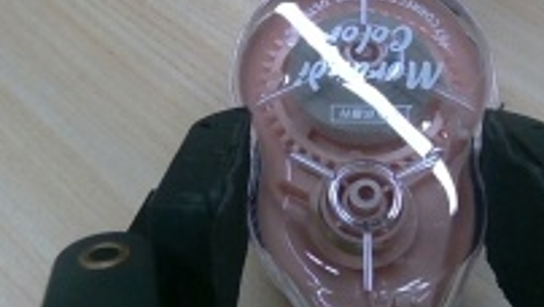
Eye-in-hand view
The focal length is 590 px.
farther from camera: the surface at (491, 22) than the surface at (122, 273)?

Yes.

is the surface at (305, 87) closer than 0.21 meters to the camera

Yes.

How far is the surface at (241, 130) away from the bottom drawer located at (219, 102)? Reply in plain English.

I can't spot any bottom drawer.

